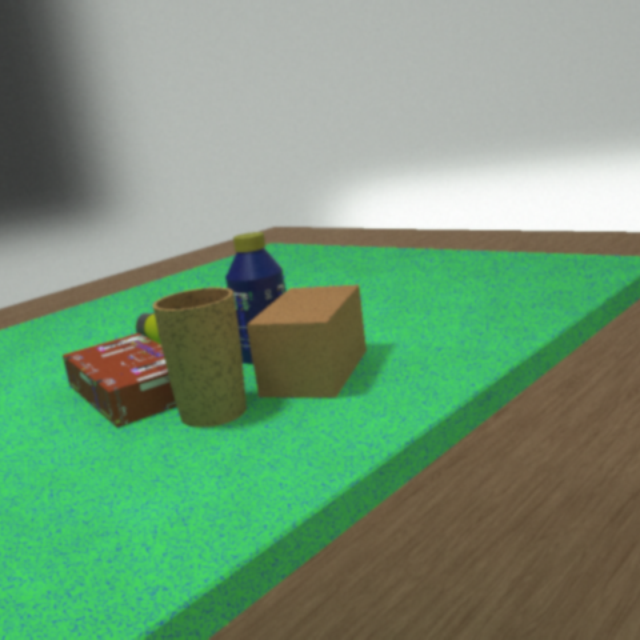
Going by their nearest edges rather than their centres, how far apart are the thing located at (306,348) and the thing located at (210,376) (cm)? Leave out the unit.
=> 1
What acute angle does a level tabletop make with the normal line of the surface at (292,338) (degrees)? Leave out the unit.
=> 0
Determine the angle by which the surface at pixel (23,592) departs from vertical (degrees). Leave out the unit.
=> 90
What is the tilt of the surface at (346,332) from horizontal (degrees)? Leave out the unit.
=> 90
